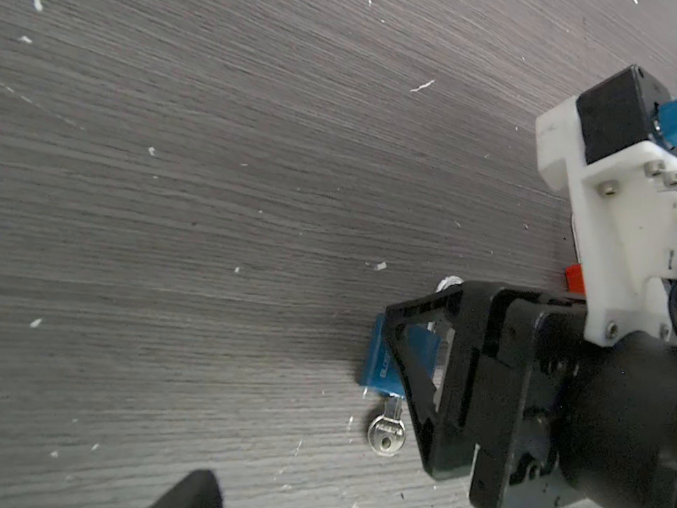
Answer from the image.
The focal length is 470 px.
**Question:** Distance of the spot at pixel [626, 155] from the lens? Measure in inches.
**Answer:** ~5.5 inches

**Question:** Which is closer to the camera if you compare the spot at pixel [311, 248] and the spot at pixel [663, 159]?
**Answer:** the spot at pixel [663, 159]

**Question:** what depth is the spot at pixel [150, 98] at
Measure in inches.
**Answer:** ~8.8 inches

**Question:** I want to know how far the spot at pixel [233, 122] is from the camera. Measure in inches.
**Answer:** ~9.3 inches

